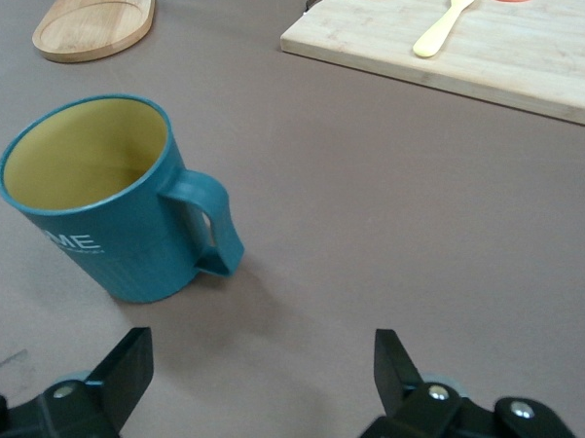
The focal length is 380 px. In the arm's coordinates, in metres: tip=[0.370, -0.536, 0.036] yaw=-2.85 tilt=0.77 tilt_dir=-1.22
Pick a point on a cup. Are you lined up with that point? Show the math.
Cup: at (109, 199)
Spot straight below the gripper: (273, 379)
Error right in the image ≈ -0.060 m
Error up in the image ≈ 0.047 m
Image right, in the arm's axes = (cos(yaw), sin(yaw)) = (cos(-2.85), sin(-2.85)) = (-0.958, -0.287)
Image up, in the arm's axes = (-sin(yaw), cos(yaw)) = (0.287, -0.958)
Move = error right · image right + error up · image up = -0.060 · (-0.958, -0.287) + 0.047 · (0.287, -0.958) = (0.071, -0.028) m
New position = tip + move = (0.370, -0.536) + (0.071, -0.028) = (0.441, -0.564) m
Length of the move = √(0.071² + (-0.028)²) = 0.076 m
Lined up (within 0.02 m)? 0.076 ≥ 0.02, so no
